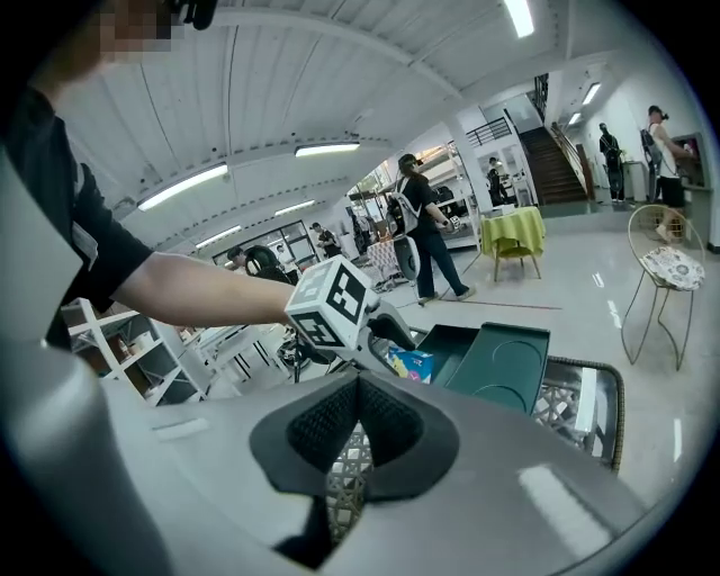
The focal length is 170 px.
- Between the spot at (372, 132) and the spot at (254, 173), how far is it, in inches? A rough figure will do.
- roughly 94in
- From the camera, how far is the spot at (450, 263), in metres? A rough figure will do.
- roughly 1.64m
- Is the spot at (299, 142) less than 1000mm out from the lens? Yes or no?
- no
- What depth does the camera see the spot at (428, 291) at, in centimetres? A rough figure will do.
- roughly 194cm
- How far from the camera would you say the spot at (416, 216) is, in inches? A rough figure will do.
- roughly 61in
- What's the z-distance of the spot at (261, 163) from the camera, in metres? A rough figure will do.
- roughly 2.27m
